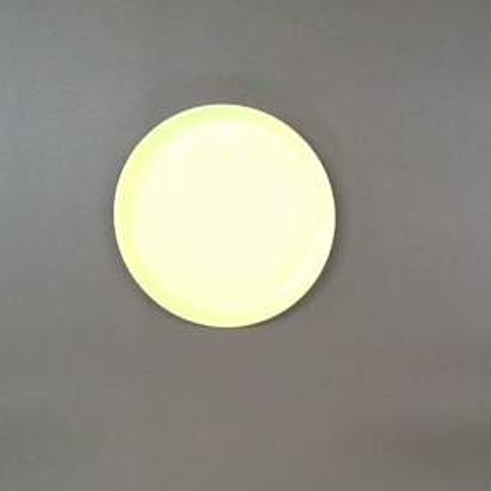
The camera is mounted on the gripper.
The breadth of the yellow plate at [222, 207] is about 186 millimeters.
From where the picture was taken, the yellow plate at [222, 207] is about 555 millimeters away.
